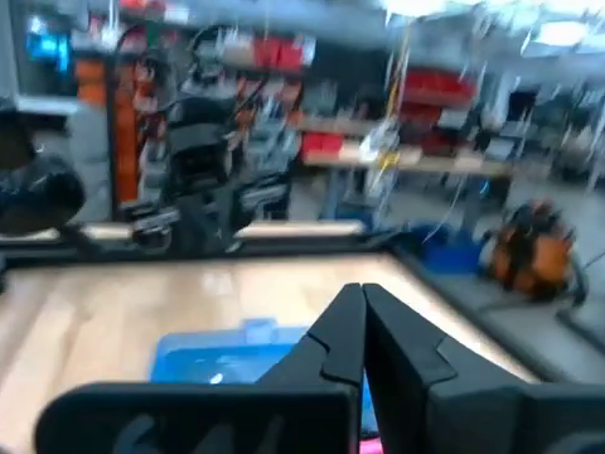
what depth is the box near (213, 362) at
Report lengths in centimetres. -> 43.0 cm.
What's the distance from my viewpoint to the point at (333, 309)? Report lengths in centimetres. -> 8.7 cm.
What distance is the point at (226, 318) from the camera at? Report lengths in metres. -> 0.511 m.
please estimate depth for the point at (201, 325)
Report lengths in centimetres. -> 49.1 cm.
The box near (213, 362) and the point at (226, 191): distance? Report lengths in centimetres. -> 18.3 cm.
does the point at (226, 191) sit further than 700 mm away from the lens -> No.
